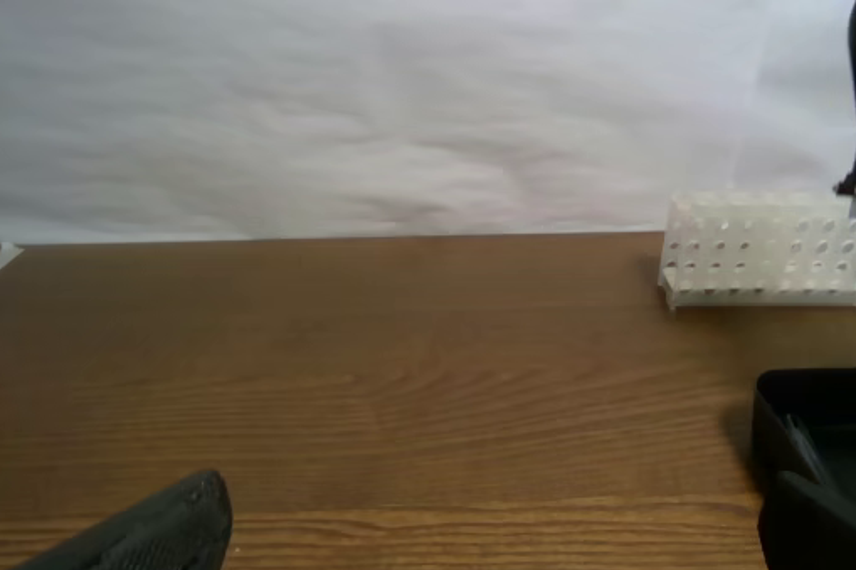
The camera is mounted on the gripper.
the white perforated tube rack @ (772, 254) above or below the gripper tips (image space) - above
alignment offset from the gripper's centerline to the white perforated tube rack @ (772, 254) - 228 mm to the right, 92 mm down
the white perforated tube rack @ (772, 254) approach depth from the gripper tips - 368 mm
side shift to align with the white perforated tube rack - 228 mm to the right
